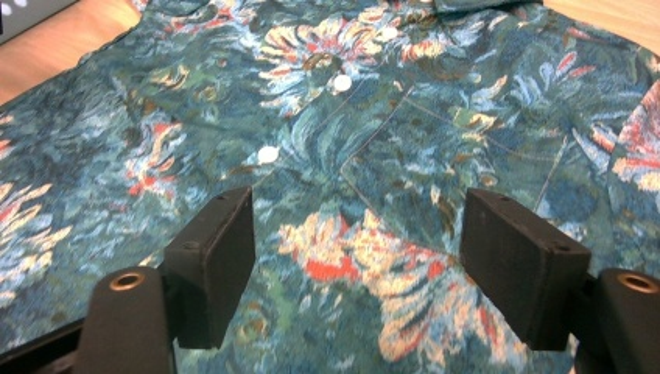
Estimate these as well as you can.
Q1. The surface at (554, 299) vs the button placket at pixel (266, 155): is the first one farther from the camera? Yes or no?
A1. no

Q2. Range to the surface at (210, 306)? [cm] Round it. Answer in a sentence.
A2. The surface at (210, 306) sits 7 centimetres from the camera.

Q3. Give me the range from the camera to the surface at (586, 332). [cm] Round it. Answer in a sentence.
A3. Looking through the camera, the surface at (586, 332) is about 6 centimetres away.

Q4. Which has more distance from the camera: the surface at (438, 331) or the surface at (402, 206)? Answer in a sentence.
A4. For the surface at (402, 206) versus the surface at (438, 331), the deeper object is the surface at (402, 206).

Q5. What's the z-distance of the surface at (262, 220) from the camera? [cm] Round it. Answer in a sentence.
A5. The camera sees the surface at (262, 220) at a depth of 19 centimetres.

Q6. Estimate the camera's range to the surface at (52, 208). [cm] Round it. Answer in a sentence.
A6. The distance between the camera and the surface at (52, 208) comes out to 21 centimetres.

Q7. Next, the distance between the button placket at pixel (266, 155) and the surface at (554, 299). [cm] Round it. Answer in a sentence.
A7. Measured point to point, the button placket at pixel (266, 155) and the surface at (554, 299) are 17 centimetres apart.

